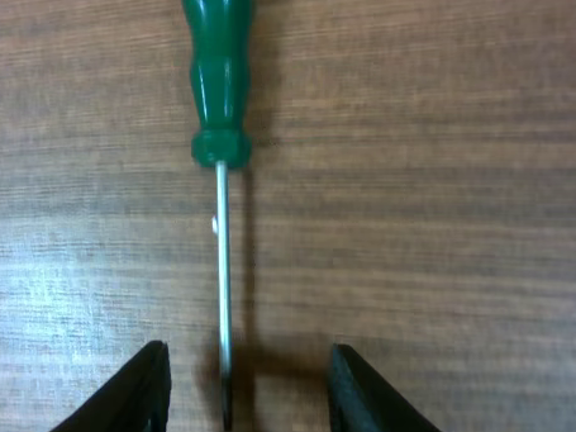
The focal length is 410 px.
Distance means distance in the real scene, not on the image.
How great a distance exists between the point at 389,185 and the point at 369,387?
5.5 centimetres

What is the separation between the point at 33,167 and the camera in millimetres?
123

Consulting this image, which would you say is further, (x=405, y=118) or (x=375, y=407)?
(x=405, y=118)

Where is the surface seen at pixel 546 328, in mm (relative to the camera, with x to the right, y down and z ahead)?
(60, 26, 101)

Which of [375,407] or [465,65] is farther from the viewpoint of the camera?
[465,65]

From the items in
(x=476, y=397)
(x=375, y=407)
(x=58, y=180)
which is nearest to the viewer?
(x=375, y=407)

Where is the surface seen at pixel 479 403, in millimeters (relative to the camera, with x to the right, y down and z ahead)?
(44, 43, 100)

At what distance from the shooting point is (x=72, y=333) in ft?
0.364

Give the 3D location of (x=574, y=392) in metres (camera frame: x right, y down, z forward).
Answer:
(0.064, 0.039, 0.098)

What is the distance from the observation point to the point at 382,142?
0.113m

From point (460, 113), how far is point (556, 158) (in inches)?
0.99

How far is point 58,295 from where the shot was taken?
113mm

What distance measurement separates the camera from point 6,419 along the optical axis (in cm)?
10.8

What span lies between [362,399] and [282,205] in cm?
5.6

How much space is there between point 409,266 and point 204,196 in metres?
0.057

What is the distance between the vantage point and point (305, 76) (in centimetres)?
11.8

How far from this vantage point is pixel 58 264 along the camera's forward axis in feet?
0.378

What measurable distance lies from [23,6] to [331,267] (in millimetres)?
139

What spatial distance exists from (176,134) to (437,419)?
3.96 inches

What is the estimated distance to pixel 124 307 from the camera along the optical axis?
111 mm

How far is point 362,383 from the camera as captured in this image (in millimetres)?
74

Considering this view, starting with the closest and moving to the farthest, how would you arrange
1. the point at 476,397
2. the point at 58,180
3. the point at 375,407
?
1. the point at 375,407
2. the point at 476,397
3. the point at 58,180
